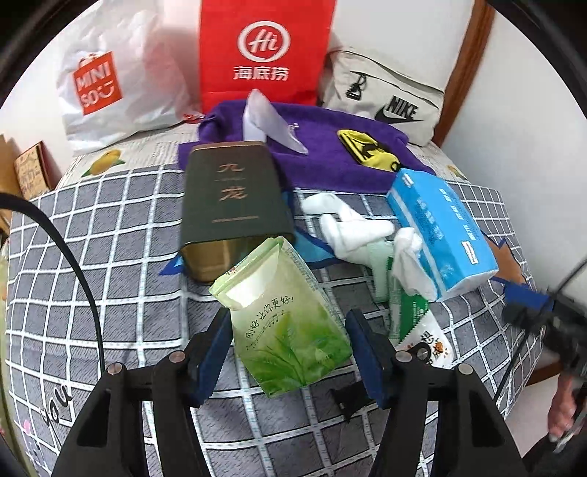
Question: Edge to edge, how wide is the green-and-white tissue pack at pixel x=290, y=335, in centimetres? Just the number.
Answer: 5.3

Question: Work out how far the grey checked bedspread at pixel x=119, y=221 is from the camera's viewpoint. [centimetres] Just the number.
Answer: 19.0

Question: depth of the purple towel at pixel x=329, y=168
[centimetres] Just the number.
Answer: 23.9

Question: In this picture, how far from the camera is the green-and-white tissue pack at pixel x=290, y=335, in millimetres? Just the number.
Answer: 101

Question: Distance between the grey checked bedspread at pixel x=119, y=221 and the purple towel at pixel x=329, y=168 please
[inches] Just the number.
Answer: 9.5

